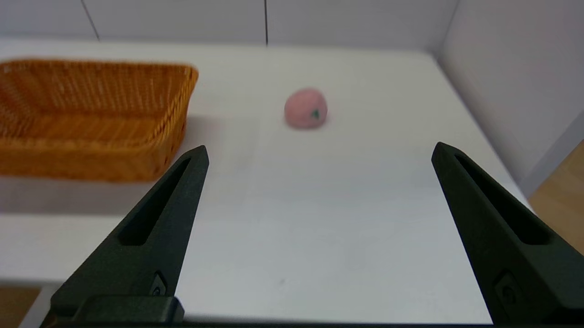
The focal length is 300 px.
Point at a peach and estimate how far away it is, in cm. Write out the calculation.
Location: (305, 108)
Opposite edges: (284, 108), (327, 108)
Size in the image = 327 - 284 = 43 px
Physical size ≈ 6.2 cm
Distance = focal length × physical size / size in the image = 300 × 6.2 / 43 = 43.3 cm
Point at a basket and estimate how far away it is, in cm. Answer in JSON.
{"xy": [91, 118], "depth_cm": 43.6}
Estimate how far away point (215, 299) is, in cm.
24.6
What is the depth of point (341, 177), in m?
0.353
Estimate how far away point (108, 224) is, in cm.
29.9
